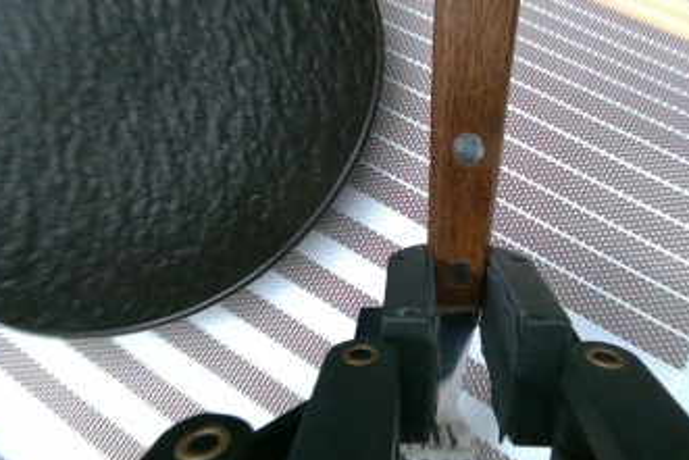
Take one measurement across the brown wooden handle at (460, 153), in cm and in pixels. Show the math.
Physical span ≈ 1.2 cm
Edge pixels: (431, 151), (498, 156)
Apparent span = √((498 - 431)² + (156 - 151)²) = 67 px
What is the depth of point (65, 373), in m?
0.181
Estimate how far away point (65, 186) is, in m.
0.192
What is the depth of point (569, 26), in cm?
21.2
